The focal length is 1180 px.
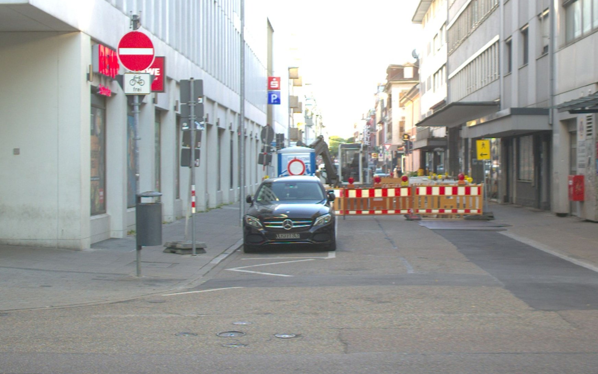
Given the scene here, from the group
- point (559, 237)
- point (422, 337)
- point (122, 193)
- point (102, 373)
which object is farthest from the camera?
point (559, 237)

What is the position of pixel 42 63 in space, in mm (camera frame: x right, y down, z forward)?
(-4512, -2159, 20648)

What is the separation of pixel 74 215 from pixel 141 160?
761 cm

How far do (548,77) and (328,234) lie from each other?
20.0 m

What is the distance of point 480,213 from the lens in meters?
36.5

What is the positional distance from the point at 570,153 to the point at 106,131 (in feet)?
56.0

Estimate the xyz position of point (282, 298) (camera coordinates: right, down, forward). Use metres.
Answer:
(-0.21, 1.34, 14.33)

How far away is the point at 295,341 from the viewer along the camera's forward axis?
1092 cm

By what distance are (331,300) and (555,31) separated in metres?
27.6

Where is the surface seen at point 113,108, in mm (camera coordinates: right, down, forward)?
(-3867, -1616, 24404)

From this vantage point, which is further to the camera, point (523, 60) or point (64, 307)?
point (523, 60)

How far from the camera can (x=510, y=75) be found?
48.9m

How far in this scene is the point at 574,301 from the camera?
1416cm

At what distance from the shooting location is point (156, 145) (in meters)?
28.4

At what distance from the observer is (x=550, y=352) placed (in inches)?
389

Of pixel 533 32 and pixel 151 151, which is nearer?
pixel 151 151

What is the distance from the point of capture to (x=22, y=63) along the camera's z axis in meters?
20.7

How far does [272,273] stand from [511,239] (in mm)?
10095

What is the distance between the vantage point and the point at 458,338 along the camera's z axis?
10.8 meters

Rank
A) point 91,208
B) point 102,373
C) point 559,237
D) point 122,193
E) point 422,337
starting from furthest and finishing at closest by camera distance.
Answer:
1. point 559,237
2. point 122,193
3. point 91,208
4. point 422,337
5. point 102,373

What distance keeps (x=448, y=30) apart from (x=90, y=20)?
6136cm

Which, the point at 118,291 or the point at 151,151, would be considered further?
the point at 151,151

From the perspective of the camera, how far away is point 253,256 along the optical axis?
21829mm
